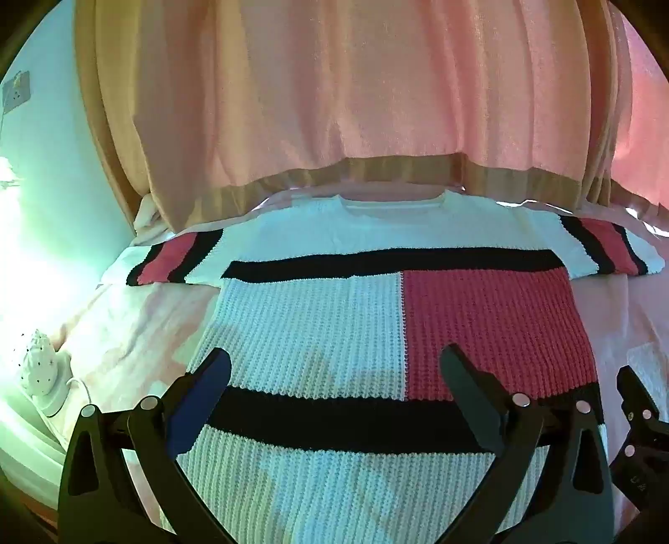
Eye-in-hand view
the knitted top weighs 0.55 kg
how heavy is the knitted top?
the knitted top weighs 0.55 kg.
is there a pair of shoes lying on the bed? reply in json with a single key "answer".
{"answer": "no"}
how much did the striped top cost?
can't tell from the photo
Is pixel (536,335) set back farther from the camera than the curtain at (334,104)?
no
Where along the depth axis is the knitted sweater at (317,317), counting from the camera? (in mm)
284 mm
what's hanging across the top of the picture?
it's a pinkish curtain with a tan border along the bottom.
I'd like to know the distance between the knitted sweater at (317,317) and pixel (423,261). (in mm)
147 mm
